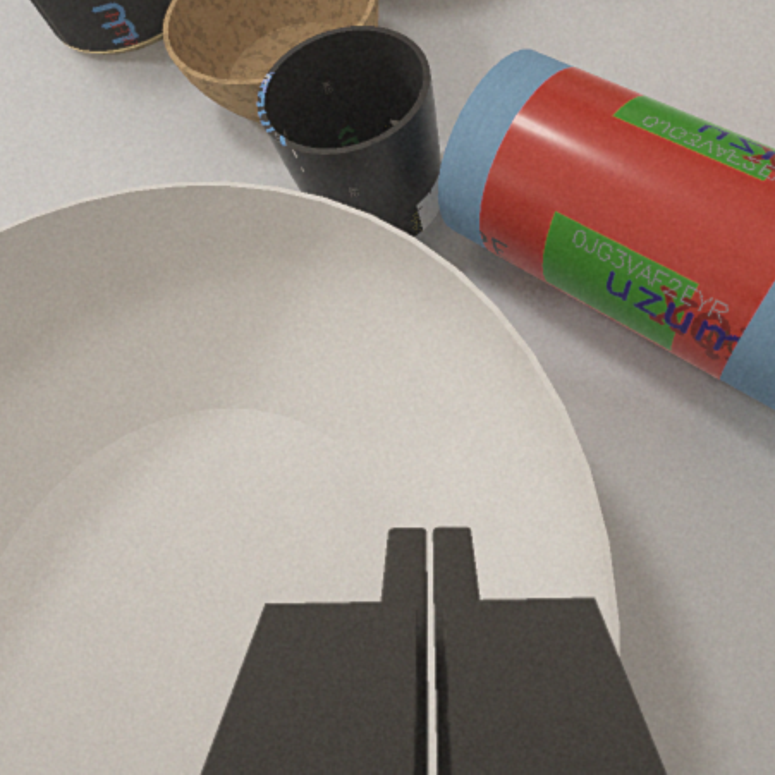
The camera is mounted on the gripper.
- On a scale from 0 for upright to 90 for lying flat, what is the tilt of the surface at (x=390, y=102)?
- approx. 4 deg
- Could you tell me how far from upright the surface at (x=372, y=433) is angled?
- approx. 64 deg
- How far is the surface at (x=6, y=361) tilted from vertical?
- approx. 46 deg
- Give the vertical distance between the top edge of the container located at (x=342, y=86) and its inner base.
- approx. 43 millimetres
